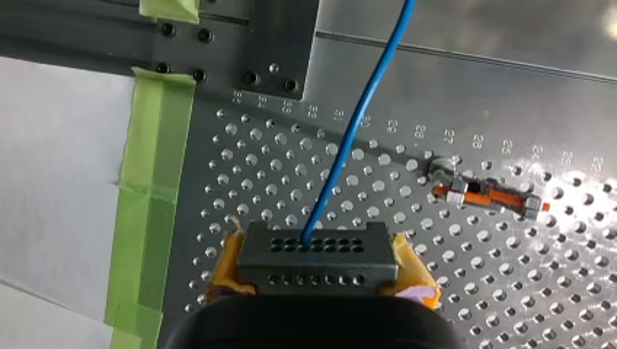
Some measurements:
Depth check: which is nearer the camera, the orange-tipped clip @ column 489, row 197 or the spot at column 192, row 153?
orange-tipped clip @ column 489, row 197
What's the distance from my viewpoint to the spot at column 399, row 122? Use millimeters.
318
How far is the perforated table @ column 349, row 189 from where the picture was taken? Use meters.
0.329
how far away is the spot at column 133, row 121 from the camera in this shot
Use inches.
13.9
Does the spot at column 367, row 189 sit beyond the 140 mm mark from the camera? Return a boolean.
true
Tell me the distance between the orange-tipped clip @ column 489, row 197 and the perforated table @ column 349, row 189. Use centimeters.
17.2
